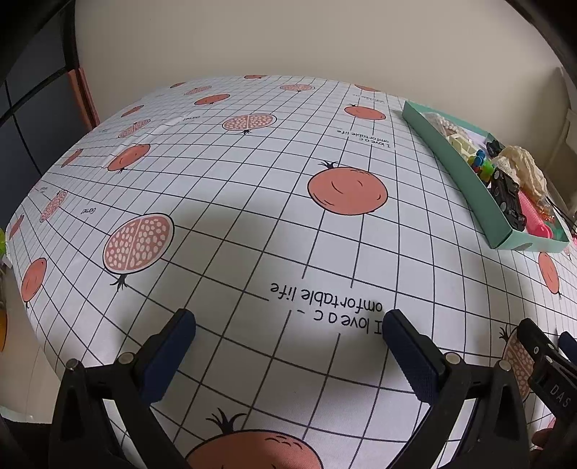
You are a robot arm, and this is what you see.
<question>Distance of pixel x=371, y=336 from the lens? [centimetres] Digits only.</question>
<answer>11</answer>
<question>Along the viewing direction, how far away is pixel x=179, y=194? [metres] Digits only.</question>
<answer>0.17</answer>
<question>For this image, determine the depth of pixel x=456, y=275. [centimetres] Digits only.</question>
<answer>13</answer>
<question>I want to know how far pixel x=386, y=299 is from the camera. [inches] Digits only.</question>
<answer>5</answer>
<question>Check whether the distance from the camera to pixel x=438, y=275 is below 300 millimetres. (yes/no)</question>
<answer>yes</answer>
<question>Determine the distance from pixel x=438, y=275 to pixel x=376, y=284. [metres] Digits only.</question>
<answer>0.05</answer>
